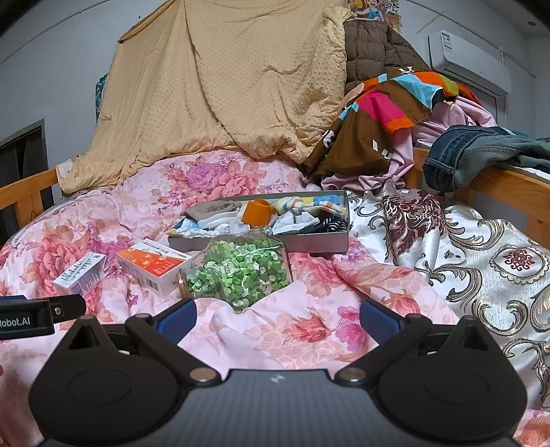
Range to point 421,229 in cm?
34.2
what depth is point 292,346 at
(Unit: cm)
26.5
Guess how far point 159,179 is from the lens. (Unit: cm)
74.2
Tell me the distance from the camera to point 79,251. (Unit: cm)
40.5
